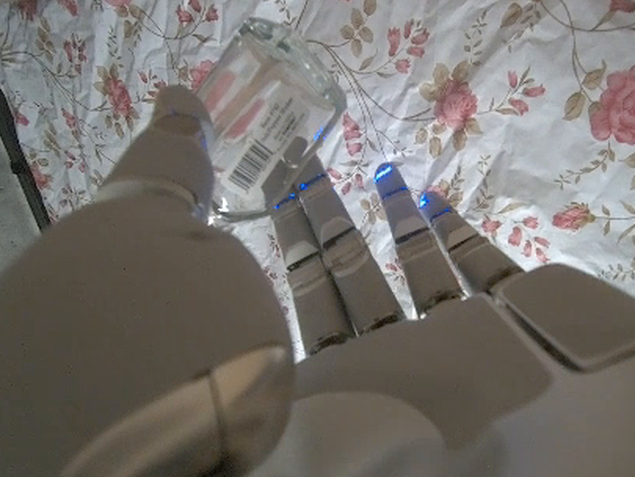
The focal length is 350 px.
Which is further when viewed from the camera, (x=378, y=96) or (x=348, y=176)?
(x=348, y=176)

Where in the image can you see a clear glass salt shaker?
(262, 105)

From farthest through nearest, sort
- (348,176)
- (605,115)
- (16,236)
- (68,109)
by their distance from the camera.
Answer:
(16,236) → (68,109) → (348,176) → (605,115)

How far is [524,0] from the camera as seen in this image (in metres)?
0.368

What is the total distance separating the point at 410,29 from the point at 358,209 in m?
0.241

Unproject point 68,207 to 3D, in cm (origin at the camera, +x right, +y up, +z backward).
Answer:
(-51.1, 6.0, -84.3)

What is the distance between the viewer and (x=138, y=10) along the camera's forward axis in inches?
23.10

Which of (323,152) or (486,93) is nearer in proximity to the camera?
(486,93)

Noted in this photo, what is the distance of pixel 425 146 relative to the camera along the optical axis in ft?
1.510

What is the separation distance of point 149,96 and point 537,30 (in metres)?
0.592

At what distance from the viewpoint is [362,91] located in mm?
476

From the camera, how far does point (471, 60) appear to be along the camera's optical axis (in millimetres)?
409

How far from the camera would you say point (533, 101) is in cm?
39.5

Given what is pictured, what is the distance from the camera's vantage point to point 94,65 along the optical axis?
2.173ft

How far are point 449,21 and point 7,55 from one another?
78.3cm

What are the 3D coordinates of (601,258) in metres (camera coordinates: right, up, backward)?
(0.386, -0.024, -0.418)

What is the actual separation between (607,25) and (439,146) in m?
0.219

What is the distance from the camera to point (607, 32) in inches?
13.49
